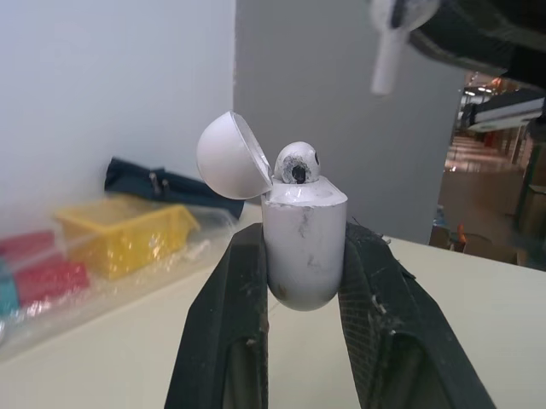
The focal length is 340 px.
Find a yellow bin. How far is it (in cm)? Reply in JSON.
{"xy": [116, 234], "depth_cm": 46.6}
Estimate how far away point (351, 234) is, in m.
0.082
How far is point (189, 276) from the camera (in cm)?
46.3
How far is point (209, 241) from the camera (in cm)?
53.4
